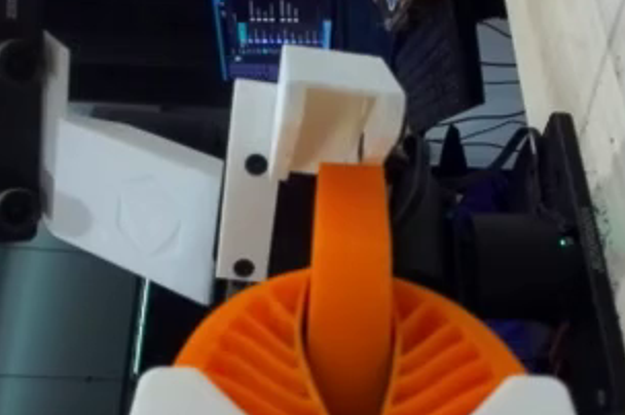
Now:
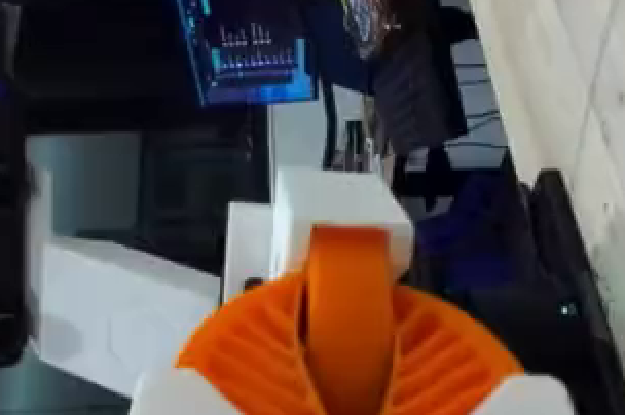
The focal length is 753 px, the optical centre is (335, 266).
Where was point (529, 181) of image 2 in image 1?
[539, 127]
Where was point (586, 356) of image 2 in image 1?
[581, 285]
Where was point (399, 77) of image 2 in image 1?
[423, 48]
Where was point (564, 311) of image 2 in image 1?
[562, 242]
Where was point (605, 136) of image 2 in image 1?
[618, 73]
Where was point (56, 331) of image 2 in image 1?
[68, 209]
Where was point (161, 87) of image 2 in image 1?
[185, 61]
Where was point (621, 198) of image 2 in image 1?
out of view
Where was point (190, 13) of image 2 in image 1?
out of view
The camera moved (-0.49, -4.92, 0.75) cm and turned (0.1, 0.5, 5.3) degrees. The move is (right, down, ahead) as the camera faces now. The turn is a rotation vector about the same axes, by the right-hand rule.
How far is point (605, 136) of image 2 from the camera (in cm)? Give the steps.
Same point in image 1: (618, 73)
Lens distortion: small
Without the rotation = (618, 73) rotated by (-0.1, -0.5, -5.3) degrees = (592, 50)
Shift in y = 50 - 136 = -86 px
Pixels from centre = 50 - 266 = -216 px
Depth = (focal length * move down - pixels from centre * move ahead) / shift = (753 * (-4.92) - (-216) * 0.75) / (-86) = (-3704.76 - (-162)) / (-86) = -3542.76 / (-86) = 41.2 cm
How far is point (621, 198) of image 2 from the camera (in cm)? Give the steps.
Same point in image 1: out of view, so can't triangulate
Depth ≈ 39.5 cm
